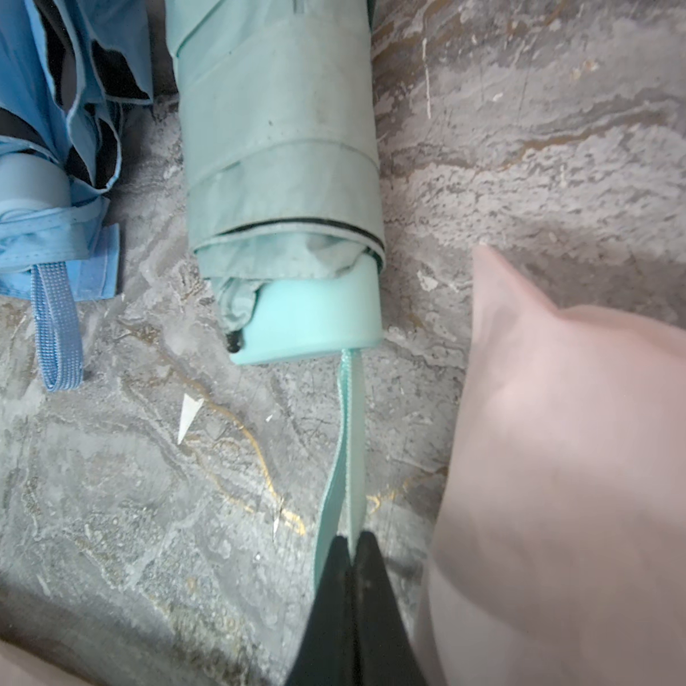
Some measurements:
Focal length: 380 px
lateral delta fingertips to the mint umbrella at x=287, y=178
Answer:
Best guess: 0.018 meters left.
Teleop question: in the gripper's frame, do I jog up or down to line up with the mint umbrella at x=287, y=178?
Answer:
Go up.
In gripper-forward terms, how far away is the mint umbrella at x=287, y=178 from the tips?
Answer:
Roughly 0.036 meters ahead of the tips.
